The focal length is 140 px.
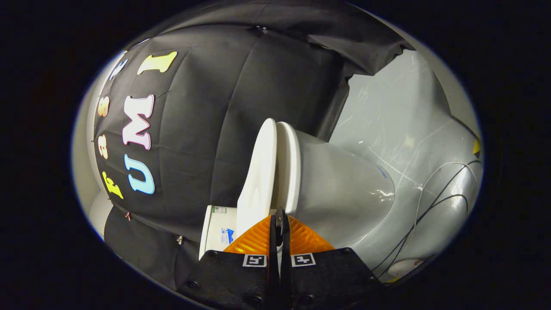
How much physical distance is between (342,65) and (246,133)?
0.790m

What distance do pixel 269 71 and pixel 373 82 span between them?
1.797 feet

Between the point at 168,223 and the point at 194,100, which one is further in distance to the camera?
the point at 168,223

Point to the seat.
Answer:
(289, 166)

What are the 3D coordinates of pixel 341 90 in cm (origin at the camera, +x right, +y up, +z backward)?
(37.5, 48.7, -69.6)

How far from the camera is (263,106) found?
661 millimetres

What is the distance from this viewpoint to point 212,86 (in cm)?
54.1

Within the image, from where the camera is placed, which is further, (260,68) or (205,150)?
(205,150)

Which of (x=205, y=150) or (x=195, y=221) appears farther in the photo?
(x=195, y=221)

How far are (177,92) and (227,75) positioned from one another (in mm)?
279

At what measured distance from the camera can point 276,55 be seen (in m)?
0.533

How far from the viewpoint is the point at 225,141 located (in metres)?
0.695

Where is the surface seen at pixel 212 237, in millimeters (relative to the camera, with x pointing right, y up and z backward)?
(-255, -330, -414)

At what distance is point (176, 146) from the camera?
0.630 meters

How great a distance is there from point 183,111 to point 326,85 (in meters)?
0.803

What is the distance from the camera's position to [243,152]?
0.750 m

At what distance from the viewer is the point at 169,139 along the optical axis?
23.57 inches

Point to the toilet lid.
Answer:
(258, 172)

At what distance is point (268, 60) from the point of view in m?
0.543
